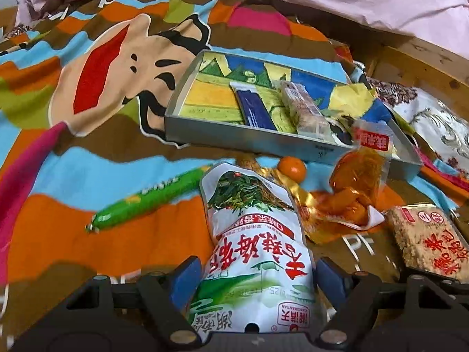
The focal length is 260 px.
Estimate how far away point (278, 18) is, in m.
0.506
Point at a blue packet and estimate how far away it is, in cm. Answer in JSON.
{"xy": [255, 112], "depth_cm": 34.0}
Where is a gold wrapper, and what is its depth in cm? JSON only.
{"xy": [309, 214], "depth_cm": 23.5}
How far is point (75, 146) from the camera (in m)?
0.192
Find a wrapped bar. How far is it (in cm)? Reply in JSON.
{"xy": [303, 108], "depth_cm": 33.9}
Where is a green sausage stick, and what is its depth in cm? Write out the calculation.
Pixel: (146, 202)
Endpoints: (144, 190), (153, 210)
Span in the image = sqrt((153 - 144)^2 + (210 - 190)^2) = 22 px
Real span: about 1.7 cm
Distance = focal length * real span / span in the image = 260 * 1.7 / 22 = 20.1 cm
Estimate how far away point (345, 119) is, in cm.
39.6
